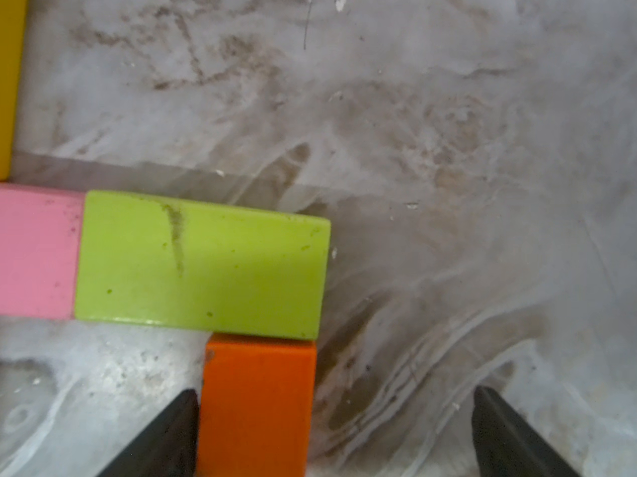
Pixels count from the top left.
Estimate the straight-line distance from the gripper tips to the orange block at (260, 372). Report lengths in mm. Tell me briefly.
The separation between the fingertips and the orange block at (260, 372) measures 26 mm.
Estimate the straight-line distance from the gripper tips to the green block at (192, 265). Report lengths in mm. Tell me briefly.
The separation between the fingertips and the green block at (192, 265) measures 55 mm.
